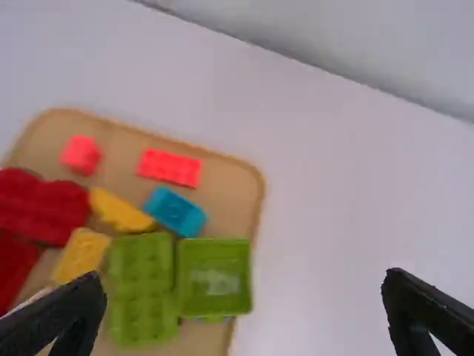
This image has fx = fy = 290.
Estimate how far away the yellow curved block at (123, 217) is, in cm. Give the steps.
Physical size ≈ 6.8 cm
Edges: (89, 196), (146, 231)
Size in the image = √((146 - 89)² + (231 - 196)²) = 67 px
Depth = focal length · physical size / size in the image = 290 · 6.8 / 67 = 29.4 cm
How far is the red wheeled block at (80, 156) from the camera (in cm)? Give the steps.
Physical size ≈ 3.9 cm
Edges: (74, 170), (90, 137)
Size in the image = √((90 - 74)² + (170 - 137)²) = 37 px
Depth = focal length · physical size / size in the image = 290 · 3.9 / 37 = 30.6 cm
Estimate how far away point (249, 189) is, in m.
0.34
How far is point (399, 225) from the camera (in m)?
0.35
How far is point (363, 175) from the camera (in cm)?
37.2
